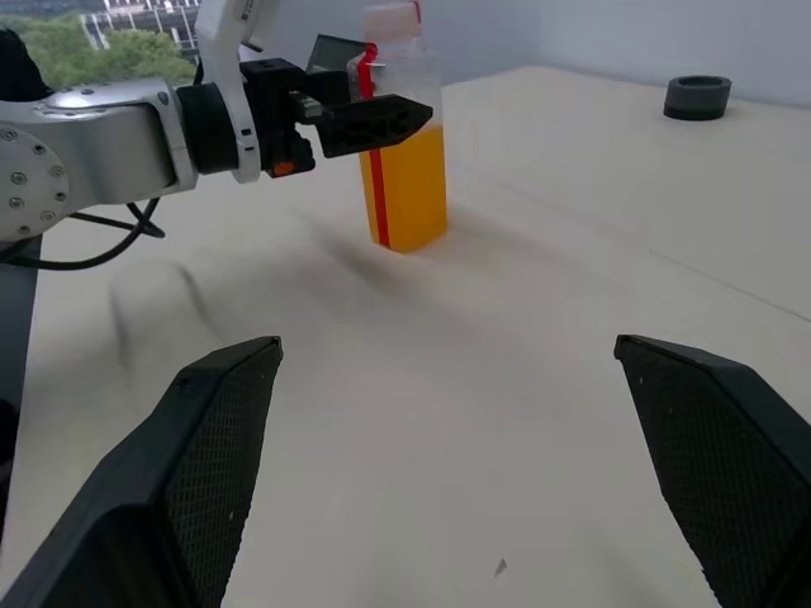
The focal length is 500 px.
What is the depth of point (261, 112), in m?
0.273
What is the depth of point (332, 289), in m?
0.364
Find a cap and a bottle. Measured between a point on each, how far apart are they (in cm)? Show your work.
Cap: at (395, 22), depth ≈ 29.7 cm
Bottle: at (403, 176), depth ≈ 35.7 cm
Offset in the image plane ≈ 7.8 cm
Depth offset = 35.7 − 29.7 = 6.0 cm
Total distance = √(offset in the image plane² + depth offset²) = √(7.8² + 6.0²) = 9.8 cm
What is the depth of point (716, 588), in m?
0.072
